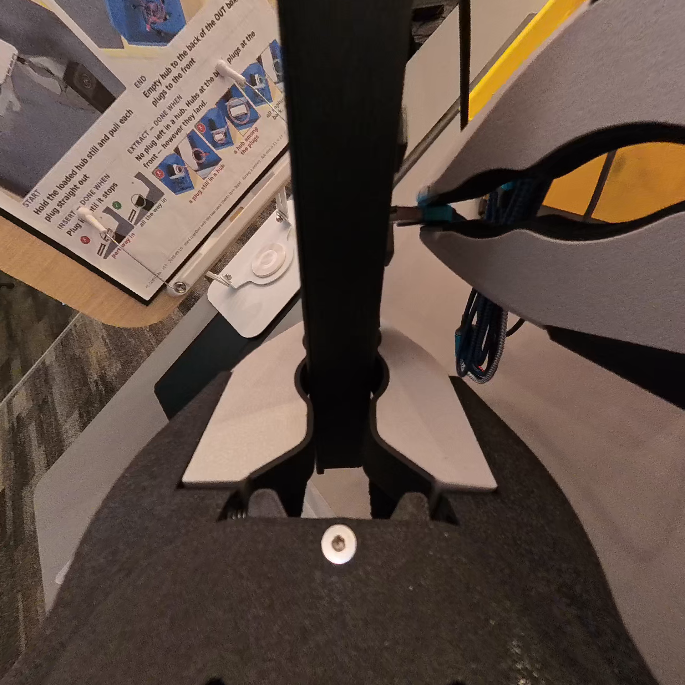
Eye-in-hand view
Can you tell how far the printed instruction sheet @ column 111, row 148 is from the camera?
9.5 in.
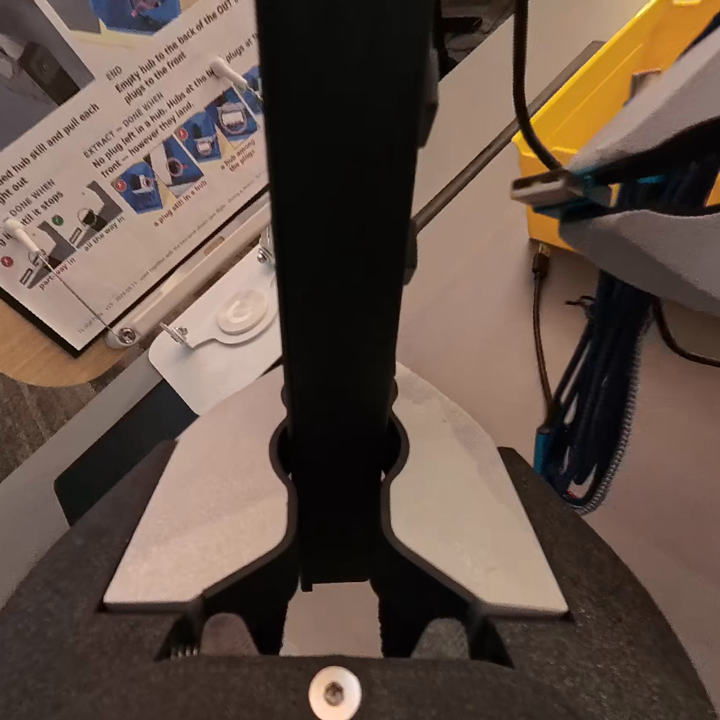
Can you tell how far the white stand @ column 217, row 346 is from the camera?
18.5 in.
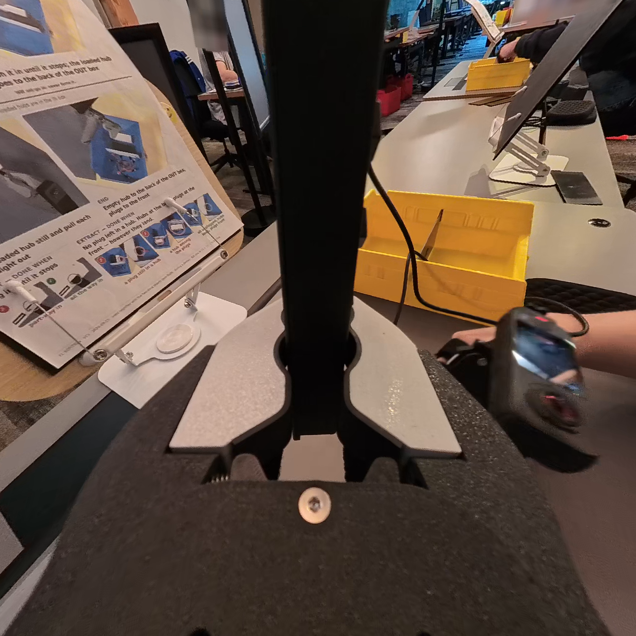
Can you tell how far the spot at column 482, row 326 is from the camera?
16.1 in.
